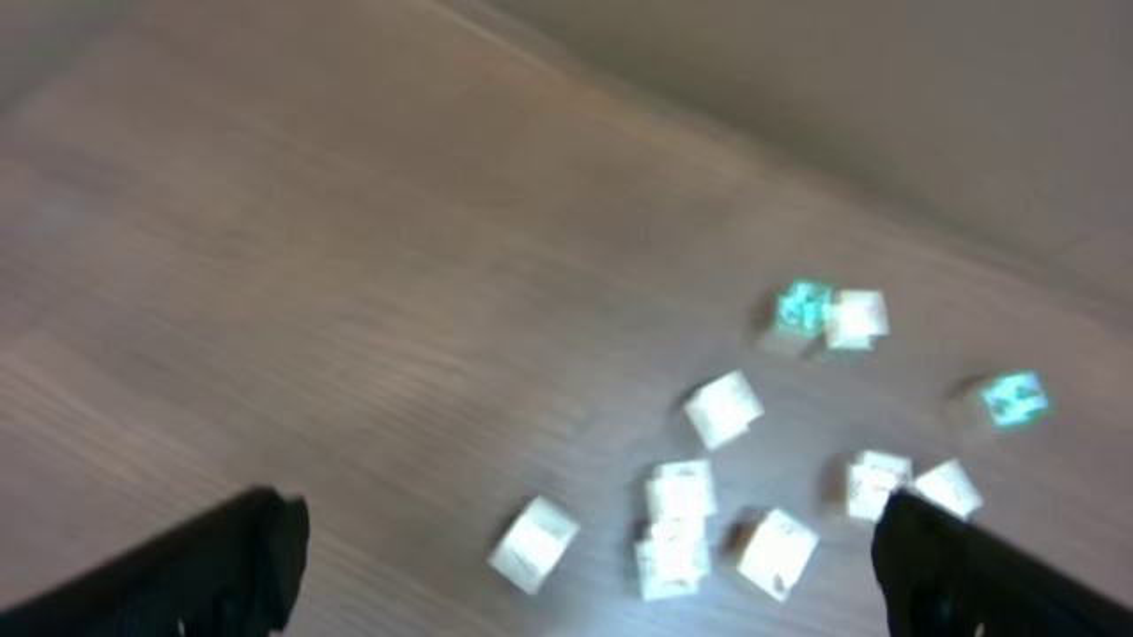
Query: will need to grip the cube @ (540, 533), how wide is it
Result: 0.030 m
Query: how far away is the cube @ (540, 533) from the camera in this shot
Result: 0.313 m
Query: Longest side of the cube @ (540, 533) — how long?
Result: 0.047 m
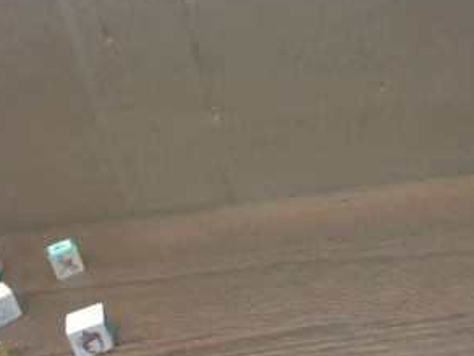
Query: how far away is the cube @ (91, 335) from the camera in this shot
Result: 0.420 m
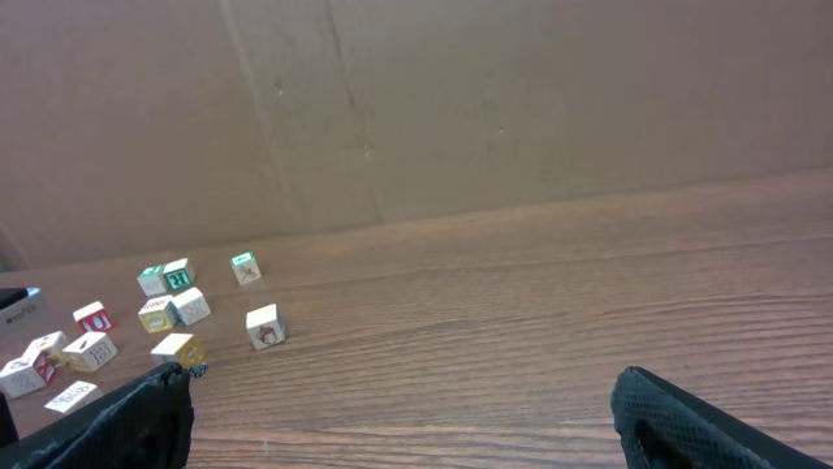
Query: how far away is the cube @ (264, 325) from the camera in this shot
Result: 0.417 m
